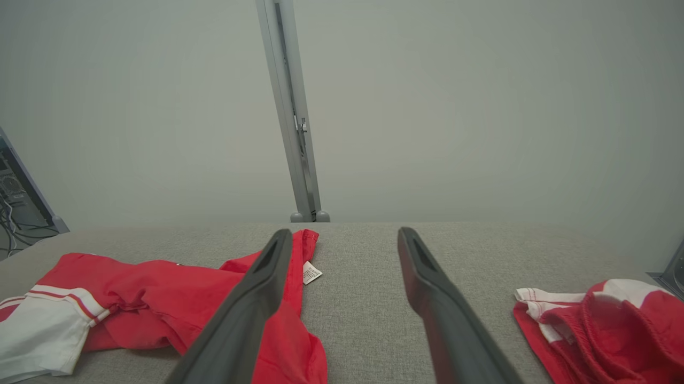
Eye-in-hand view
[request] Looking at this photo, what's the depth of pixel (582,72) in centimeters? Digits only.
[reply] 50.5
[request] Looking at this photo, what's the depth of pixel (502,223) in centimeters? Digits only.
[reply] 43.2
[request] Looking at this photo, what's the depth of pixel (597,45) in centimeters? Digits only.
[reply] 47.8
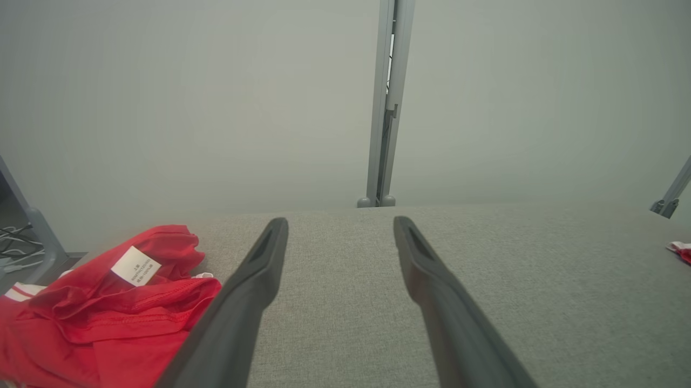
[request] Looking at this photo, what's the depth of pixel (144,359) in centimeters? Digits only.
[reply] 19.5
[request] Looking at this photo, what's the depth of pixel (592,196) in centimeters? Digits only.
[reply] 84.6
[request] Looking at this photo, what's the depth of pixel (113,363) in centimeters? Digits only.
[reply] 18.8
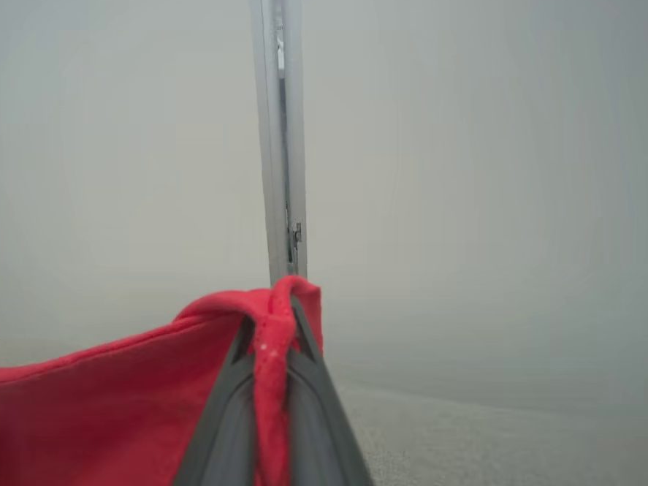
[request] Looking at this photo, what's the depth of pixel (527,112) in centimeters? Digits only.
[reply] 54.0
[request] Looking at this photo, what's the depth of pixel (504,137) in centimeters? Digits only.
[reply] 55.2
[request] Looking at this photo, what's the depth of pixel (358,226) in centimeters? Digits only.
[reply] 63.3
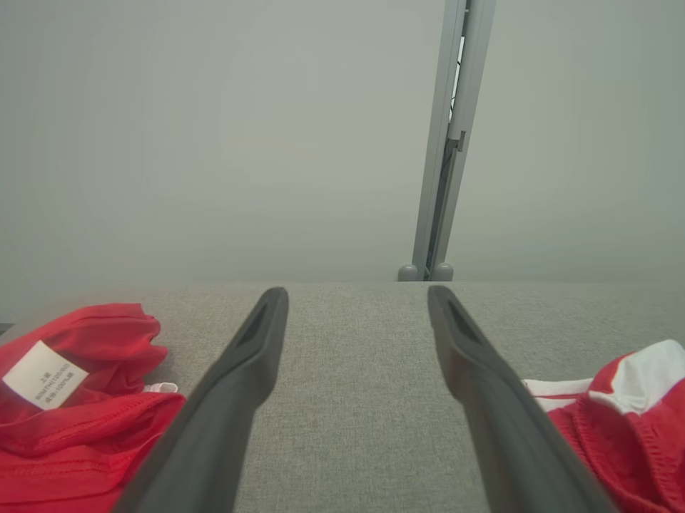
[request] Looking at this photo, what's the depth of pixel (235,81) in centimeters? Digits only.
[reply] 56.9
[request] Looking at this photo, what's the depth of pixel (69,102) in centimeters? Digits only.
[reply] 58.4
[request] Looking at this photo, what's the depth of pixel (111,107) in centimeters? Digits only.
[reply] 58.8
